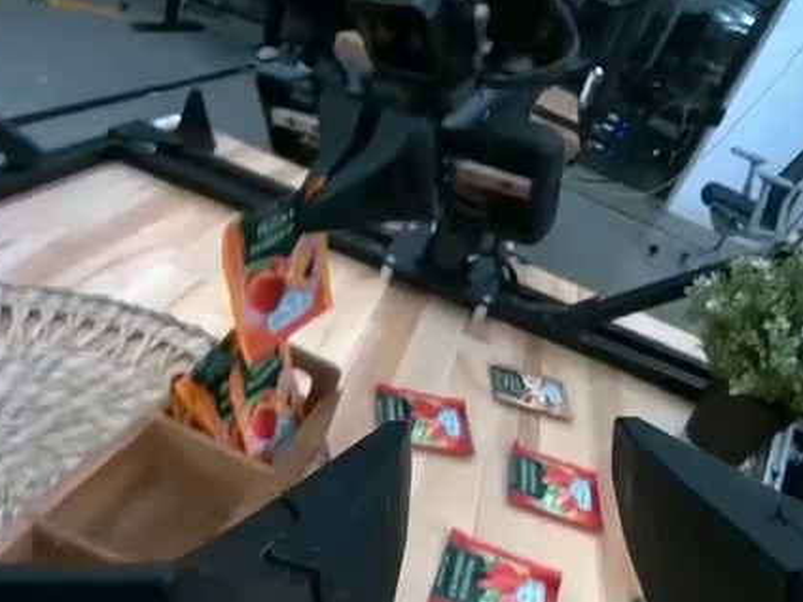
From the camera's view, which way, left or right, would the orange sachet @ <277, 267> need to slide to meet the gripper?
=> right
A scanner reads this picture one horizontal line at a time, beginning with the bottom line. Which of the red strawberry sachet @ <491, 599> or the orange sachet @ <277, 267> does it reach first?
=> the red strawberry sachet
Which way, left or right in the image, would the orange sachet @ <277, 267> be shoved if the red strawberry sachet @ <491, 599> were pushed straight into it?
=> left
